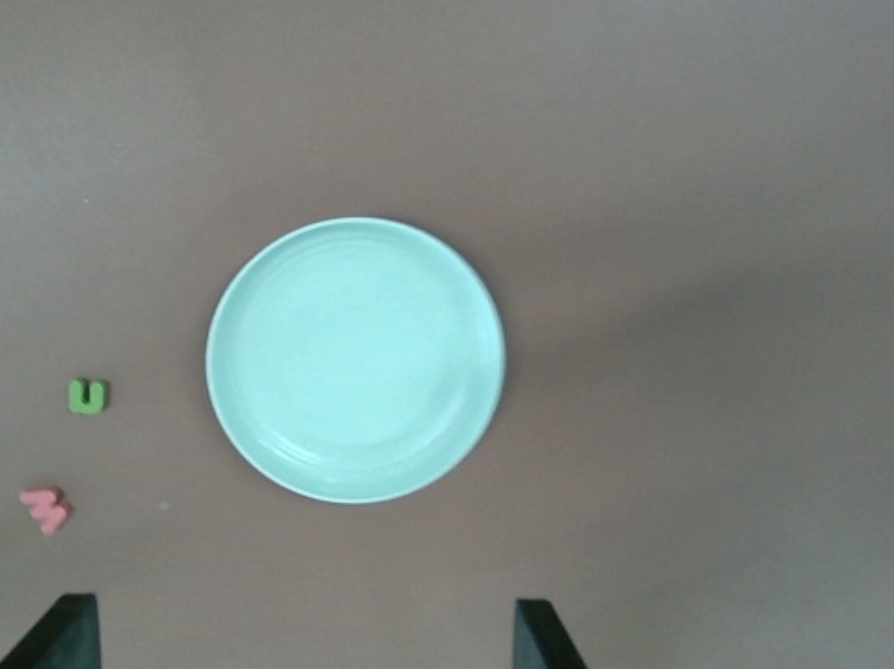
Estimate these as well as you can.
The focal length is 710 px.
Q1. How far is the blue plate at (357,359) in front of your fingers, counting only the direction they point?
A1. I'd say 33.4 centimeters.

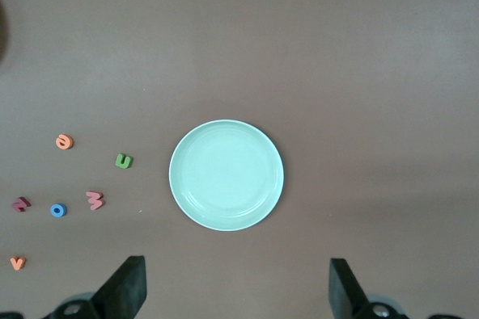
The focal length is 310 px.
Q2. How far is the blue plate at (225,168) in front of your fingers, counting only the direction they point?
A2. I'd say 39.8 centimeters.

